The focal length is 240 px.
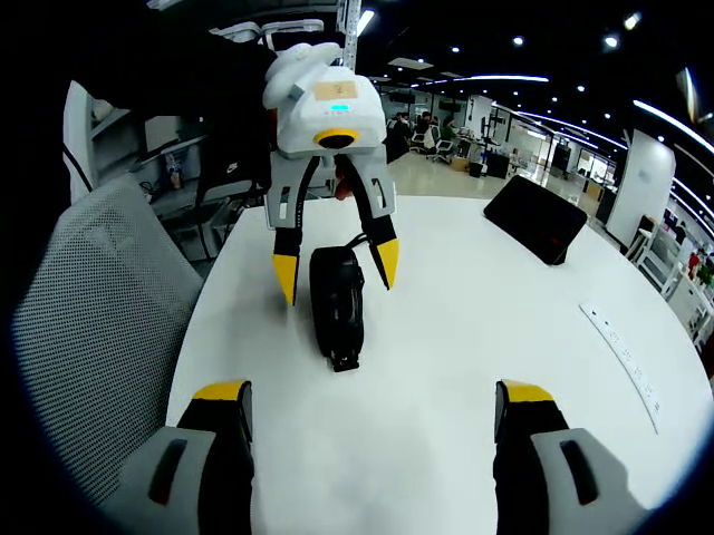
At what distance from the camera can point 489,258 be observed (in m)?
0.37

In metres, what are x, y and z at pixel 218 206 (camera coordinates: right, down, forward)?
(-0.966, -0.437, 1.284)

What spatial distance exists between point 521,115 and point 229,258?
22.467 feet

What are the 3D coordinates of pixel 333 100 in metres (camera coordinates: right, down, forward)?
(-0.020, -0.102, 0.112)

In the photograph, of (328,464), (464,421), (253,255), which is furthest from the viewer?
(253,255)

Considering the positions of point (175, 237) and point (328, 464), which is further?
point (175, 237)

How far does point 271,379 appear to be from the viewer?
0.19 meters

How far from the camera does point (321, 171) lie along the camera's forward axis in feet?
3.12

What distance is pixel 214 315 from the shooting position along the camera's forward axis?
0.809ft

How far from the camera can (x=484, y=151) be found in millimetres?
3921

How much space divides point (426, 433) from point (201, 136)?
145.4 centimetres

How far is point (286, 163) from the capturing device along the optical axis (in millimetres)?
169

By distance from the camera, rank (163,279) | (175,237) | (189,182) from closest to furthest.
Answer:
(163,279) < (189,182) < (175,237)

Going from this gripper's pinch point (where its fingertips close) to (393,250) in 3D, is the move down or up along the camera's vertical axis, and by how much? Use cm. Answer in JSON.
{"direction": "up", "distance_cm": 8.3}

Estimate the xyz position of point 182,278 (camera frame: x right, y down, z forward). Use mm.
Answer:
(-259, 6, 260)

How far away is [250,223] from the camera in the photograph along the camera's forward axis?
0.44 m

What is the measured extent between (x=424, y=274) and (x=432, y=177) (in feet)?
11.76

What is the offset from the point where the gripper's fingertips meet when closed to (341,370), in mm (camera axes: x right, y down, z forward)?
(-26, 27, 77)

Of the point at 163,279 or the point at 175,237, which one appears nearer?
the point at 163,279

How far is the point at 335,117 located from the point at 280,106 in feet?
0.15

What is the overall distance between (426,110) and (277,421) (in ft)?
21.37

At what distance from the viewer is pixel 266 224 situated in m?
0.44

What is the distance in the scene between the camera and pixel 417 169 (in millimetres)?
3789

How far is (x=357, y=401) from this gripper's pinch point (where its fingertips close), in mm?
77

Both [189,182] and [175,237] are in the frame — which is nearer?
[189,182]

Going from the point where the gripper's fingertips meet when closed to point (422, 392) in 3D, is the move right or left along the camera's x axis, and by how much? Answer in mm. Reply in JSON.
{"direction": "right", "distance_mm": 47}

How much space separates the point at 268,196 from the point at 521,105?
705.0 centimetres
